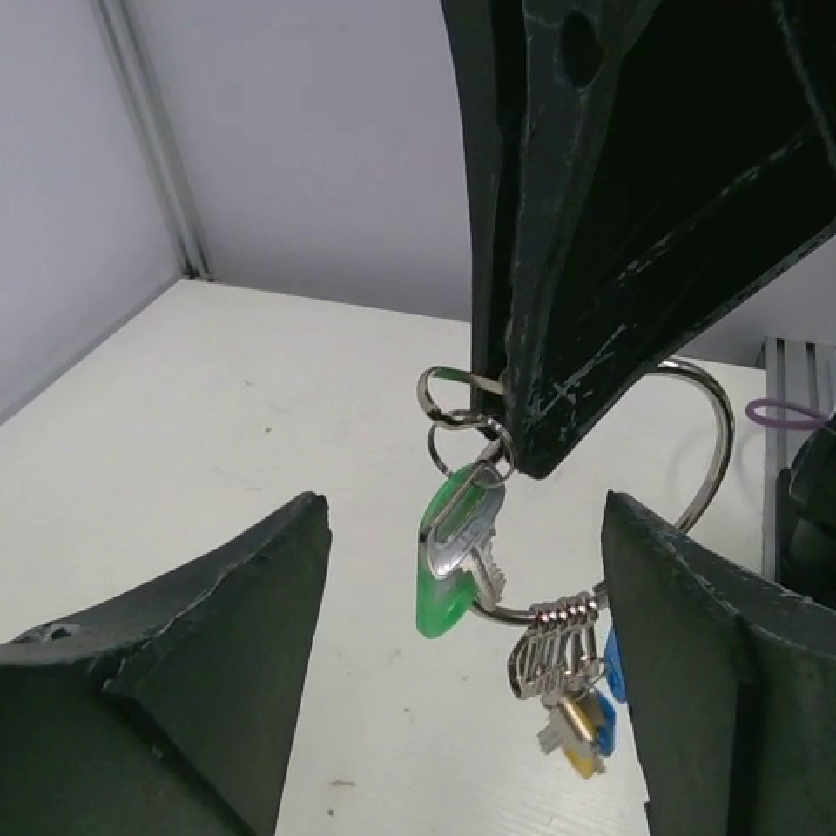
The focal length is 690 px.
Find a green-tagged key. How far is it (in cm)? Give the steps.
Position in the image: (457, 570)
Edge pixels: (418, 549), (490, 549)
Apparent size = 490 - 418 = 72 px
Real size ≈ 1.7 cm
Depth = focal length · real size / apparent size = 690 · 1.7 / 72 = 16.3 cm
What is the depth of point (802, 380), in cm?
67.5
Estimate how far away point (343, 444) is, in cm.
62.3
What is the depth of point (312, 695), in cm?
44.4
